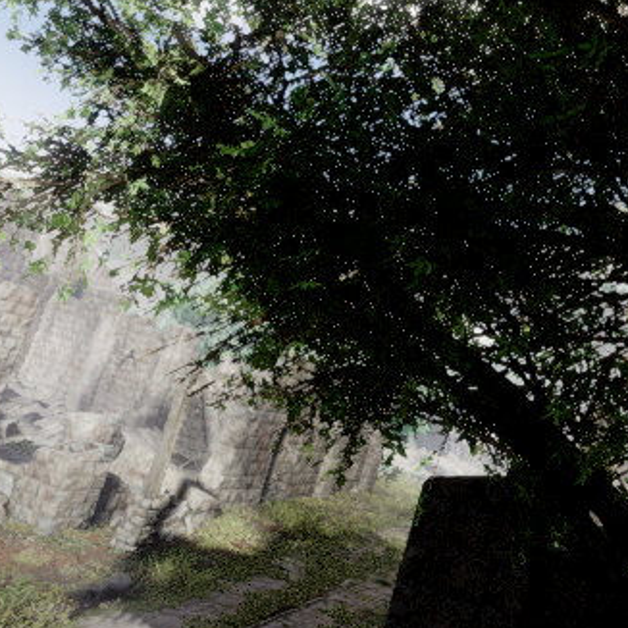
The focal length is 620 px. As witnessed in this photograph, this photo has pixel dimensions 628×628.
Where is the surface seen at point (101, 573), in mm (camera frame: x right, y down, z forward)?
(-4405, 5524, 14651)

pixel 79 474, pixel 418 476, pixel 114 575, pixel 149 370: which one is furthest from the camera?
pixel 418 476

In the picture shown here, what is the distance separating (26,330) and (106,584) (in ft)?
30.2

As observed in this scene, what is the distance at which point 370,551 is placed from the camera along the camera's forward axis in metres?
20.9

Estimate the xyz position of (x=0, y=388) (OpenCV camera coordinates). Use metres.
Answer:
(-8.88, 2.06, 19.87)

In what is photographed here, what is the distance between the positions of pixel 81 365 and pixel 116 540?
22101 mm

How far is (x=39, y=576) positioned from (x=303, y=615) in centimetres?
556

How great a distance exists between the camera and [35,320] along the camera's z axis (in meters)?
38.7

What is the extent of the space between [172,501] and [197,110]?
59.6 ft

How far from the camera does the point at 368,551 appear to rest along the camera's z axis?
2095cm

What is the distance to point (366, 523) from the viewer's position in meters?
25.7

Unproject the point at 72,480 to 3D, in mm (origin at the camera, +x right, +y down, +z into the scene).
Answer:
(-5721, 4006, 16594)

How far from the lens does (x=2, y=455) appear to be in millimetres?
23211

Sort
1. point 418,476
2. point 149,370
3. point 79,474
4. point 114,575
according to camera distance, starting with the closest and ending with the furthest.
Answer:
point 114,575 < point 79,474 < point 149,370 < point 418,476

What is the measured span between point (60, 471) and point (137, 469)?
6146 millimetres

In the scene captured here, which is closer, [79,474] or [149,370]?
[79,474]

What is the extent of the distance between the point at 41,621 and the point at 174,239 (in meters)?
8.76

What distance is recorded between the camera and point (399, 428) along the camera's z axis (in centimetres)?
348

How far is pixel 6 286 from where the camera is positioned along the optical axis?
19.2 meters

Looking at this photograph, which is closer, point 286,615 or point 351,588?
point 286,615

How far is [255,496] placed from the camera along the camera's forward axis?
80.4 feet

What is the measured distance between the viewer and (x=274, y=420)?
24.6 m
